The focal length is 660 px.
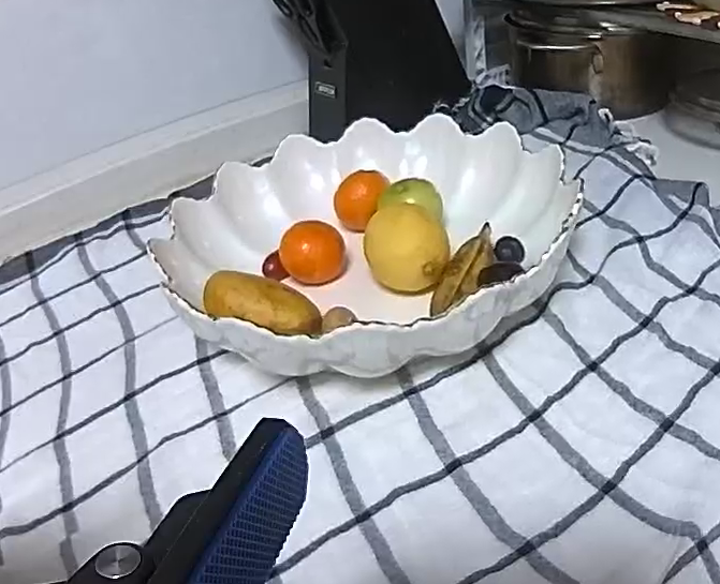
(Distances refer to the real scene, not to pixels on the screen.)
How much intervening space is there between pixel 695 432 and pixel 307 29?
1.687 feet

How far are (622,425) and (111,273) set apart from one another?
0.43 meters

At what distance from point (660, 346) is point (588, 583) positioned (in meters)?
0.17

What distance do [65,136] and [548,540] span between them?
0.59 m

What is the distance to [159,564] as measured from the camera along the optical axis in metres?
0.08

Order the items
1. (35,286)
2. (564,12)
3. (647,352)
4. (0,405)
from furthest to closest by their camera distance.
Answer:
(564,12) > (35,286) > (0,405) > (647,352)

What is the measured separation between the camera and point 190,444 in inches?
14.43

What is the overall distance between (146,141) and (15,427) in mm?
356

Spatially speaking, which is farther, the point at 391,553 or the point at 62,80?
the point at 62,80

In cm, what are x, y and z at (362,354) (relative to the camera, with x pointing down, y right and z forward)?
(3.1, 0.1, 33.2)

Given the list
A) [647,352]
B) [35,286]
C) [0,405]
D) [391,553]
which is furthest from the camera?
[35,286]

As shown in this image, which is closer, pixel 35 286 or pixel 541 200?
pixel 541 200

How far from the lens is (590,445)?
1.021ft

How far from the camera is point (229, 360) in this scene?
1.396 feet

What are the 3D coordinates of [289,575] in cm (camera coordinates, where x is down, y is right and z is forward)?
(12.9, -3.8, 28.4)

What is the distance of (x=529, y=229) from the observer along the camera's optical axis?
1.464ft

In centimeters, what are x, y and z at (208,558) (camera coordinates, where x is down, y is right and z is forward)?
(3.5, -2.2, 8.3)

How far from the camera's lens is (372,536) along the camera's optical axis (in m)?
0.29

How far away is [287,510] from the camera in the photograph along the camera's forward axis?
11.1 centimetres

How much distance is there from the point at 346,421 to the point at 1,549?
21.8 cm

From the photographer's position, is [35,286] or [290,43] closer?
[35,286]

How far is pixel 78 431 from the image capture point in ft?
1.28

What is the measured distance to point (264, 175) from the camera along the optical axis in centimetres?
52.8
